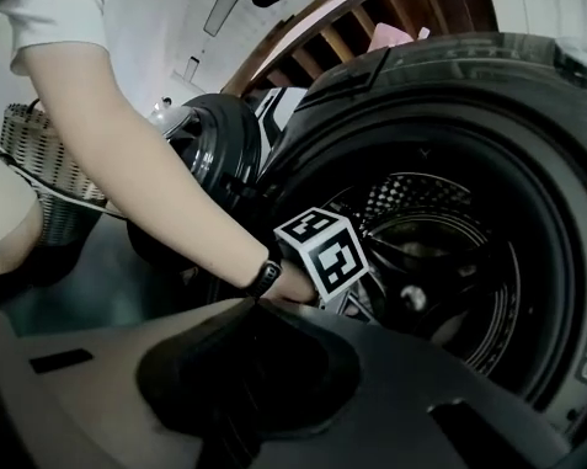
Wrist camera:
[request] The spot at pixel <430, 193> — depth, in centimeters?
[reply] 43.5 cm
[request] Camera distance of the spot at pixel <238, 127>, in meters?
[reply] 0.320 m
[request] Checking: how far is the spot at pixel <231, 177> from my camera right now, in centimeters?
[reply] 31.4 cm
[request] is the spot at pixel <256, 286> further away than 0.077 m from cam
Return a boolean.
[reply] true
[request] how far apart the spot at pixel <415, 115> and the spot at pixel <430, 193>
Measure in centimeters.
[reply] 34.7 cm
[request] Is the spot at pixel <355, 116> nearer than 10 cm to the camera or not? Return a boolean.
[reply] false
